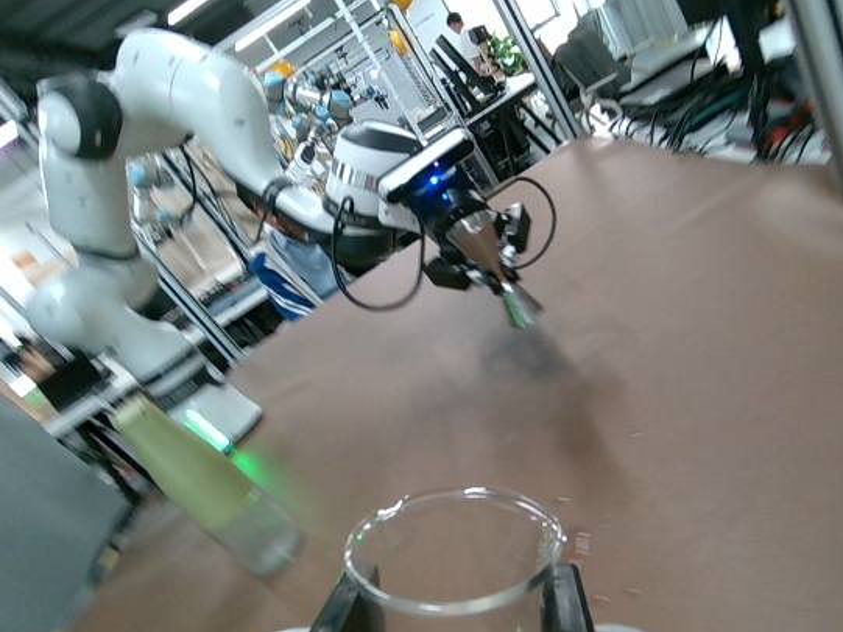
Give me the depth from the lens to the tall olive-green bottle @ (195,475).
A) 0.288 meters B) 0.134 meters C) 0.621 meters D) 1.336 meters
C
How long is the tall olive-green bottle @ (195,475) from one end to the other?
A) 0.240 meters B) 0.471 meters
A
